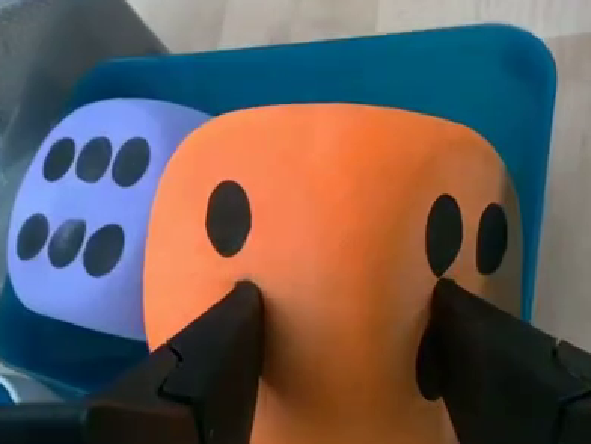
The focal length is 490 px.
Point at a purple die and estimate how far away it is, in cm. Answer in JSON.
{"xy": [88, 189], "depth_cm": 16.2}
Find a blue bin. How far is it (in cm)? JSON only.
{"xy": [469, 73], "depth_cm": 14.1}
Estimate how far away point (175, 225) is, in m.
0.12
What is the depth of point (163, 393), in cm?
6.0
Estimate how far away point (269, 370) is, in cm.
9.7
